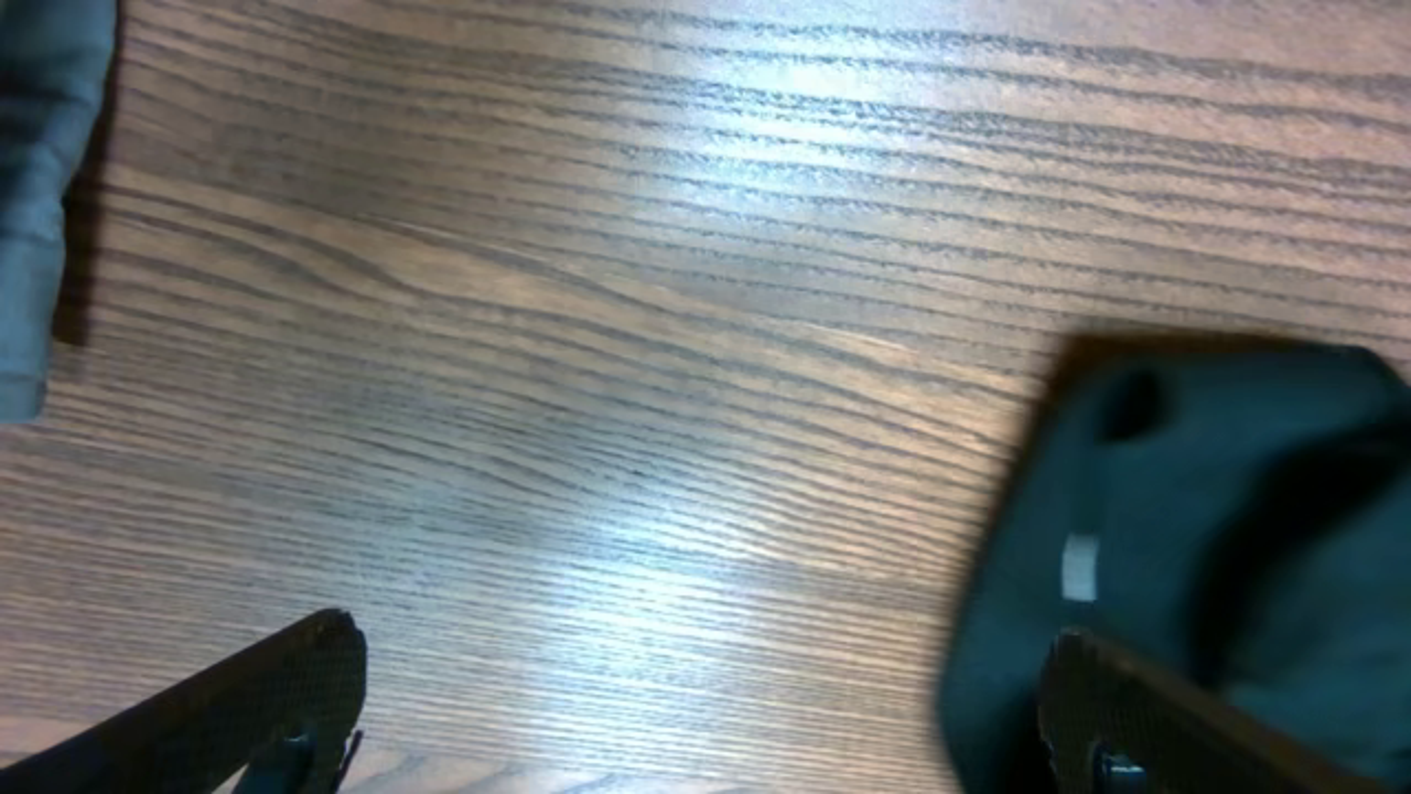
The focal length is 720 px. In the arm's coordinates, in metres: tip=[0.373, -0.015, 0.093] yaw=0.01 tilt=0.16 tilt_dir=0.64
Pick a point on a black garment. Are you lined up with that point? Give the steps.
Black garment: pixel (1213, 484)
Going straight down, the gripper lands at: (654, 392)
Offset right in the image ≈ 0.176 m
Offset up in the image ≈ -0.038 m
Image right, in the arm's axes = (cos(yaw), sin(yaw)) = (cos(0.01), sin(0.01)) = (1.000, 0.010)
Image up, in the arm's axes = (-sin(yaw), cos(yaw)) = (-0.010, 1.000)
Move = offset right × image right + offset up × image up = 0.176 × (1.000, 0.010) + (-0.038) × (-0.010, 1.000) = (0.176, -0.036) m
New position = tip + move = (0.373, -0.015) + (0.176, -0.036) = (0.549, -0.051) m
Distance to move = √(0.176² + (-0.036)²) = 0.180 m
Lined up (within 0.02 m)? 0.180 ≥ 0.02, so no
